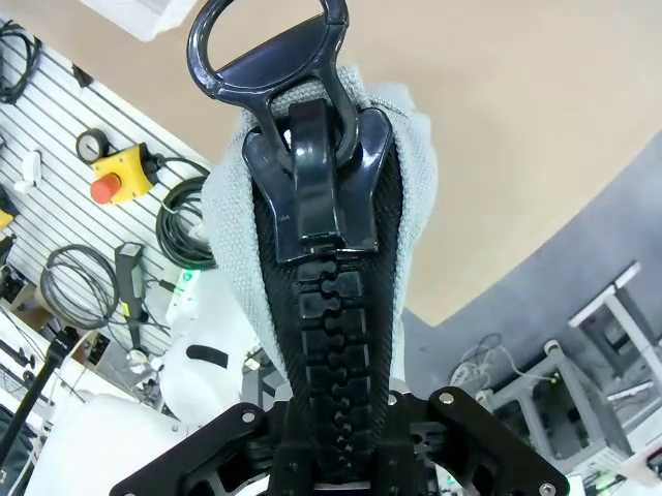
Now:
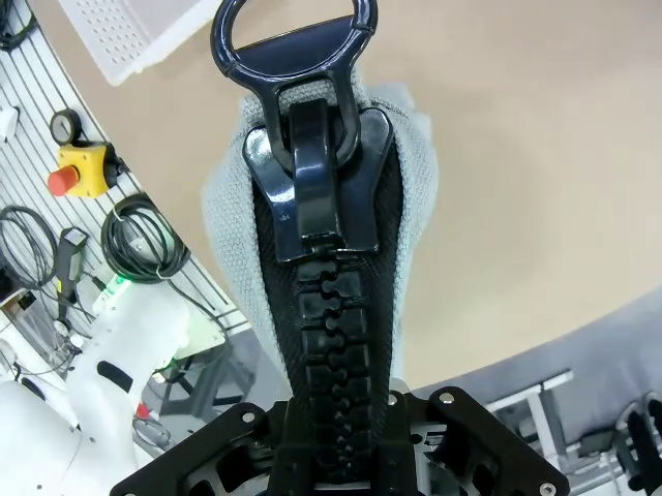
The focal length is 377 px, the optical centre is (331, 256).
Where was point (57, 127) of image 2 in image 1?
[83, 149]
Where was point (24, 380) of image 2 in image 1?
hidden
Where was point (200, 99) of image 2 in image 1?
[225, 44]
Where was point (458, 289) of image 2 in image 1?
[513, 146]
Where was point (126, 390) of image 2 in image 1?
[224, 365]
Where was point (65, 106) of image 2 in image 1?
[87, 128]
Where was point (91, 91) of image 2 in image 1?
[117, 78]
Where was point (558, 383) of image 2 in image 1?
[628, 278]
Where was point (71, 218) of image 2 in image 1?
[121, 235]
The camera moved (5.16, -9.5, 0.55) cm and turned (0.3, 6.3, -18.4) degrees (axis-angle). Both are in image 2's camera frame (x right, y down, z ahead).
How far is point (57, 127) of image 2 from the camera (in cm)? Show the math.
Same point in image 1: (83, 149)
Lens distortion: too large to triangulate
Depth ≈ 45.4 cm
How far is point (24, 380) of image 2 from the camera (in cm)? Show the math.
Same point in image 1: hidden, so can't triangulate
Depth ≈ 66.8 cm
